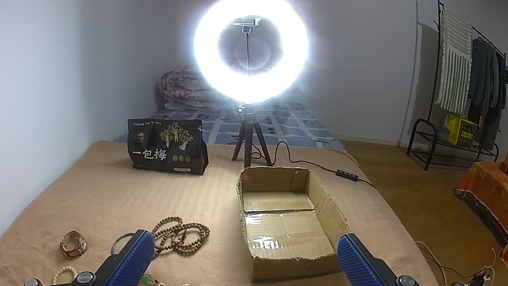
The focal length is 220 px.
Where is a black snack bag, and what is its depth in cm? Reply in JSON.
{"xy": [158, 145], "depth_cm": 57.9}
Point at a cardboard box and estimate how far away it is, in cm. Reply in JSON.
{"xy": [292, 226], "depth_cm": 41.4}
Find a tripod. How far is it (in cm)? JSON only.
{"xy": [251, 125], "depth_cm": 56.9}
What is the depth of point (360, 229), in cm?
40.6
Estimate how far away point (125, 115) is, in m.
0.956
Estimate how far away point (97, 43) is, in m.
0.624
